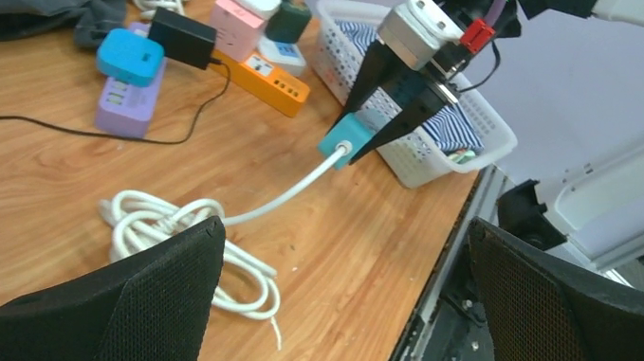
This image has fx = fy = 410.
If the robot picked up the blue square plug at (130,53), it would carry it to the orange socket strip by moving it to the right in the frame.
Answer: to be horizontally centred in the photo, the black adapter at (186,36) moves right.
